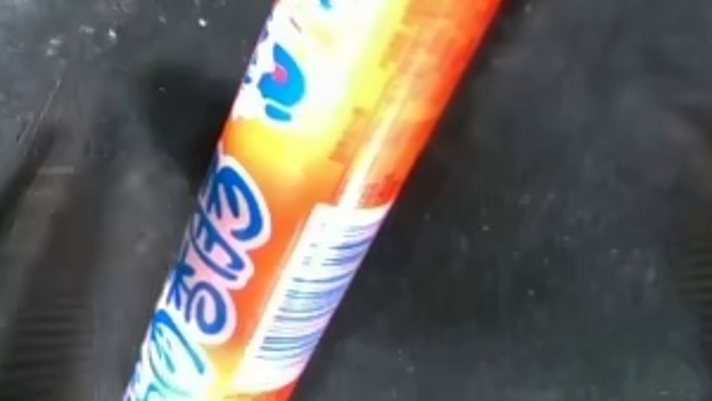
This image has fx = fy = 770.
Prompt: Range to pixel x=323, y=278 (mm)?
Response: 118 mm

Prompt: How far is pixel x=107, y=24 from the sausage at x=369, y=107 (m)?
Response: 0.051 m

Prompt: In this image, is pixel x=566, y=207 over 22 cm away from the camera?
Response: No

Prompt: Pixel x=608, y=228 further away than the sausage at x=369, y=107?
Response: Yes

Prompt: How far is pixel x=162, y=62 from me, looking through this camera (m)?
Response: 0.126 m

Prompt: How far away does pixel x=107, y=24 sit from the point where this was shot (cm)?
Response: 12.3 cm

